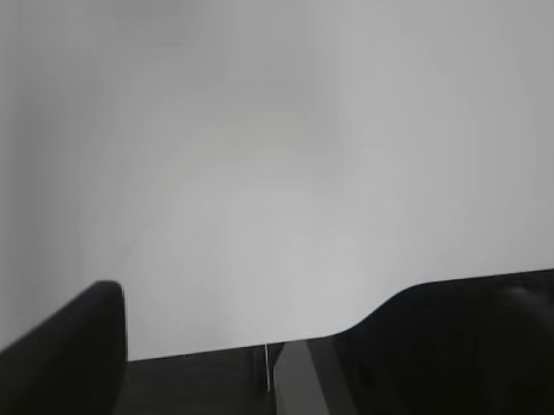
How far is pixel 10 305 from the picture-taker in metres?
0.337

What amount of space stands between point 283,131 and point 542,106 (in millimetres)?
154

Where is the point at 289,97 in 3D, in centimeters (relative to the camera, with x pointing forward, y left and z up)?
(33.3, -0.7, 6.3)

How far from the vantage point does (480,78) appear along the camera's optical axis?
1.100ft

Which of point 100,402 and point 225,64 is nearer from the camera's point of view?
point 100,402

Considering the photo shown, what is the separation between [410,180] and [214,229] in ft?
0.383

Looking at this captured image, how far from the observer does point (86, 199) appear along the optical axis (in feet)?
1.094

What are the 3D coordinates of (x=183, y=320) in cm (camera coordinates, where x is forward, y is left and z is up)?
(34.1, 5.3, -6.3)

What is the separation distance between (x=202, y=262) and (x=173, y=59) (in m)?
0.116

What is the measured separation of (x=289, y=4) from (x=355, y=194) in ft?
0.381

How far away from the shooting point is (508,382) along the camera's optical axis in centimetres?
10.2

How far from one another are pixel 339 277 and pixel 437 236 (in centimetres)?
6.2

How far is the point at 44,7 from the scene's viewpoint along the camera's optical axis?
0.323 meters

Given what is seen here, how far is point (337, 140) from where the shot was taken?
336 millimetres

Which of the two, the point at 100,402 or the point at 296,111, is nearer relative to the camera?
the point at 100,402

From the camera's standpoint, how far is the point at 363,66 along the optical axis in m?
0.332

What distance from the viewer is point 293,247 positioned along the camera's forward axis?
1.117ft

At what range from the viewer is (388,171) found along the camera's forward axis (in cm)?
33.9

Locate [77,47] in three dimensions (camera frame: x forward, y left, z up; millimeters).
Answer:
(326, 110, 89)

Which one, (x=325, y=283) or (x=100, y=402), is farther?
(x=325, y=283)

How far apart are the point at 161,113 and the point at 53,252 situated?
97 mm
